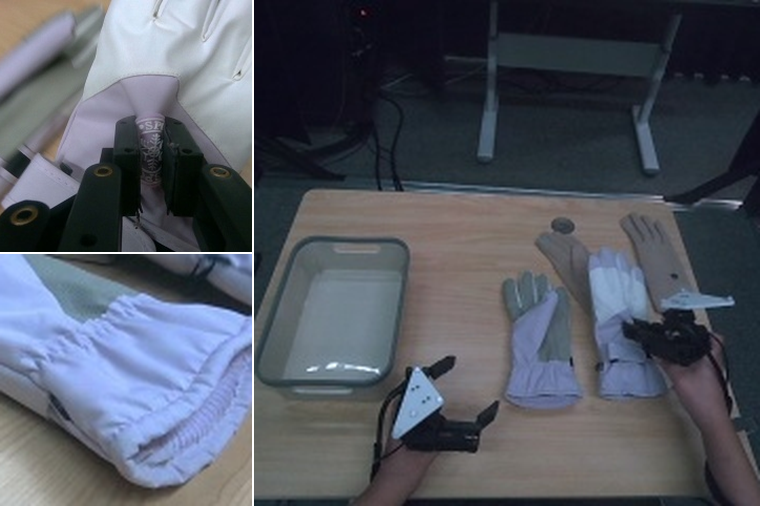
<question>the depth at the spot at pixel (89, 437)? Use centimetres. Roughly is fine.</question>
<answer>18 centimetres</answer>
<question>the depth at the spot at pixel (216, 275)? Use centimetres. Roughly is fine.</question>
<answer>30 centimetres</answer>
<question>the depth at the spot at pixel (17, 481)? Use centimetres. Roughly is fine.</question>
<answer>17 centimetres</answer>
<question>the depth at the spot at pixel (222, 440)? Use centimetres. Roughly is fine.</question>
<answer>21 centimetres</answer>
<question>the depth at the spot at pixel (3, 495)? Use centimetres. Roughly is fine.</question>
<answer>17 centimetres</answer>
